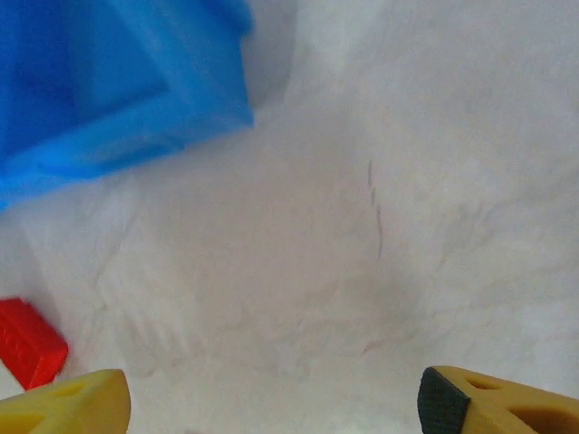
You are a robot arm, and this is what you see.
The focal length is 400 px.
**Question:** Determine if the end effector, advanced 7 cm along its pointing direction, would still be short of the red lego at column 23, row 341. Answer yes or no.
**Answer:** yes

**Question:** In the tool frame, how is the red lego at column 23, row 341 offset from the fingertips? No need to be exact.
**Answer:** left 17 cm; down 11 cm; forward 14 cm

